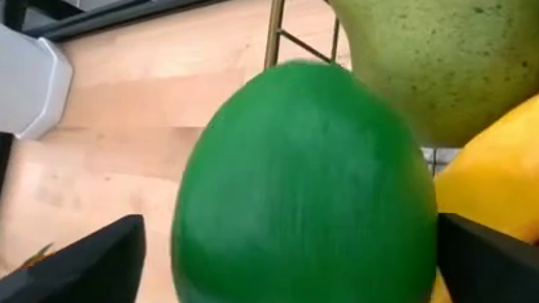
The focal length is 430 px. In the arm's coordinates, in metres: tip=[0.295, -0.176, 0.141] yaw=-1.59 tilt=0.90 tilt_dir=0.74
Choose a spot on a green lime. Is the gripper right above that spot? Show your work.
Green lime: at (305, 228)
Where the gripper would land: (288, 229)
Error right in the image ≈ 0.017 m
Error up in the image ≈ -0.002 m
Image right, in the arm's axes = (cos(yaw), sin(yaw)) = (cos(-1.59), sin(-1.59)) = (-0.019, -1.000)
Image up, in the arm's axes = (-sin(yaw), cos(yaw)) = (1.000, -0.019)
Move = error right × image right + error up × image up = 0.017 × (-0.019, -1.000) + (-0.002) × (1.000, -0.019) = (-0.002, -0.017) m
Target = tip + move = (0.295, -0.176) + (-0.002, -0.017) = (0.293, -0.193) m
Length of the move = √((-0.002)² + (-0.017)²) = 0.017 m
Lined up (within 0.02 m)? 0.017 < 0.02, so yes
